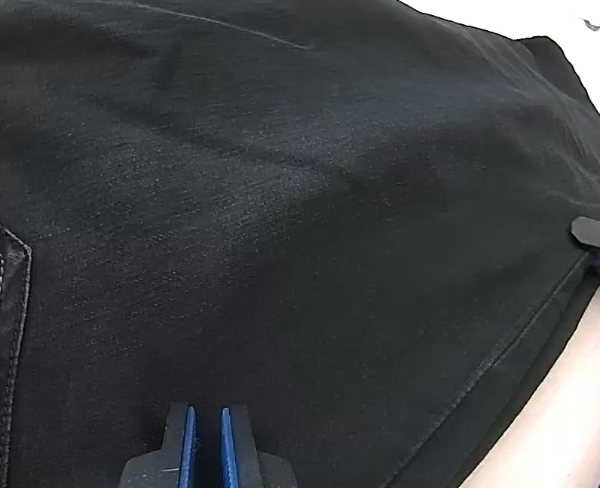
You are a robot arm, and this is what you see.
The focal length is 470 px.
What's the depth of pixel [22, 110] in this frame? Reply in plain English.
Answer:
The depth at pixel [22, 110] is 12.3 centimeters.
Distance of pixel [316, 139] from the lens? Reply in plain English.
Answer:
The distance between the lens and pixel [316, 139] is 16.8 centimeters.
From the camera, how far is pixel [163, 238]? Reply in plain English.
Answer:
The estimated depth of pixel [163, 238] from the camera is 12.5 centimeters.
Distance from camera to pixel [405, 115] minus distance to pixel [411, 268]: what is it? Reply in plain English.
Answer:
The distance from the camera to pixel [405, 115] exceeds that to pixel [411, 268] by 3.3 centimeters.
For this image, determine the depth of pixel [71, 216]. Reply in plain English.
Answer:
Looking through the camera, pixel [71, 216] is about 11.7 centimeters away.
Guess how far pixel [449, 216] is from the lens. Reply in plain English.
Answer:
The range from the camera to pixel [449, 216] is 18.8 centimeters.
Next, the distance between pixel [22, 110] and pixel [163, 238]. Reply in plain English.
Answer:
Between pixel [22, 110] and pixel [163, 238], the distance is 6.4 centimeters.
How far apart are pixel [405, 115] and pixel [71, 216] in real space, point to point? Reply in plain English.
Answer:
The estimated distance from pixel [71, 216] to pixel [405, 115] is 14.7 centimeters.
